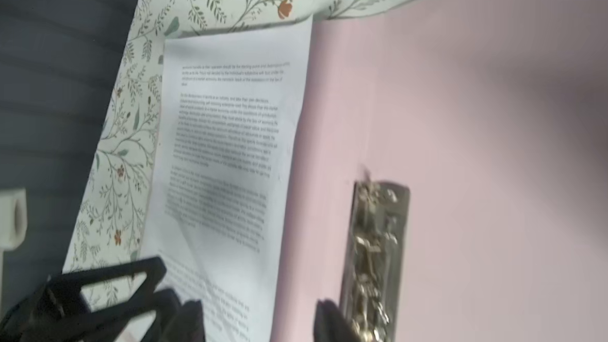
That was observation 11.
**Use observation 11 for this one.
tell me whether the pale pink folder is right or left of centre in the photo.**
right

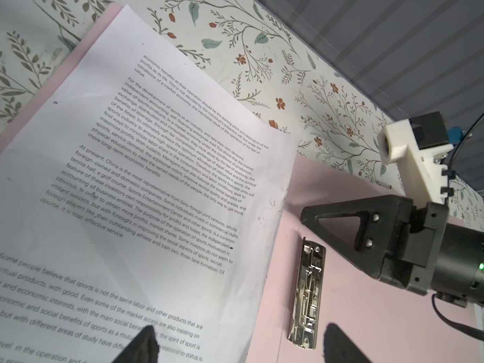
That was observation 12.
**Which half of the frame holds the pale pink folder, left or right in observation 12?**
right

